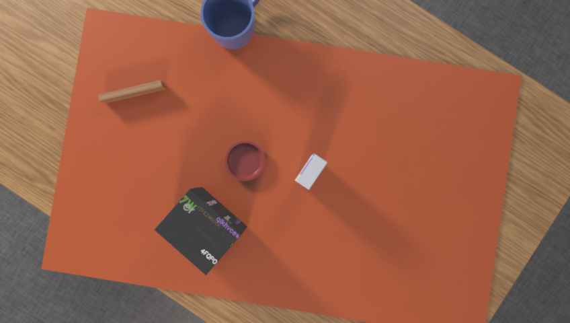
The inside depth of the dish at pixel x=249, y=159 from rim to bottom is 9 millimetres.
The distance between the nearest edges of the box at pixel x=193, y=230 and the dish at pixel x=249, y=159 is 44 millimetres.
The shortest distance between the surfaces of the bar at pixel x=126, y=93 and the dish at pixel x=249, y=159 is 139 millimetres.
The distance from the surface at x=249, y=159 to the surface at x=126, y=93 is 213 millimetres.
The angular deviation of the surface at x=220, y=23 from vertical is 90°.
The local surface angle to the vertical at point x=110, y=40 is 90°.
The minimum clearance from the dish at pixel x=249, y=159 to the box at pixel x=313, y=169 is 52 millimetres.
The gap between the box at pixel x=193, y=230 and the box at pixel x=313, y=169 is 104 millimetres.
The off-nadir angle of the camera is 2°.
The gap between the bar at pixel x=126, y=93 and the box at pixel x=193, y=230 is 165 millimetres.
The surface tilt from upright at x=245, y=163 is 90°.
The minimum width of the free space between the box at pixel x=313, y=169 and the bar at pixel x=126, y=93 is 249 millimetres.
